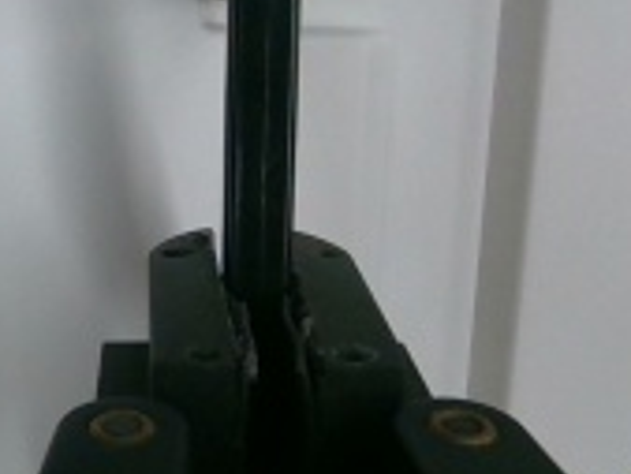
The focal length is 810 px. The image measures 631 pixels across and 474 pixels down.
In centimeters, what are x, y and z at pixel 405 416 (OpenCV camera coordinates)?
(0.8, 1.6, 7.6)

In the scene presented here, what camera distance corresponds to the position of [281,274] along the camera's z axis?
0.306 ft

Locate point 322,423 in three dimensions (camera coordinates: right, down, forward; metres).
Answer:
(0.000, 0.018, 0.077)

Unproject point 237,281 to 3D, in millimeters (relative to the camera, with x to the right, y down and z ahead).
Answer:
(-9, 5, 93)

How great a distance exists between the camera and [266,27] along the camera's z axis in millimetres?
87

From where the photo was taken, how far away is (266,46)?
88 millimetres

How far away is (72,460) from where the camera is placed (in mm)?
65

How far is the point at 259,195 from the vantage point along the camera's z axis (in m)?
0.091

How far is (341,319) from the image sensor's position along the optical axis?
0.287 feet

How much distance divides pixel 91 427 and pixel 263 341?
0.028 m

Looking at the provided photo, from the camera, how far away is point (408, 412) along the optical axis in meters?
0.076

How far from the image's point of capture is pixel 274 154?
90 mm

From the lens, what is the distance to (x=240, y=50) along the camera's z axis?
8.8 cm
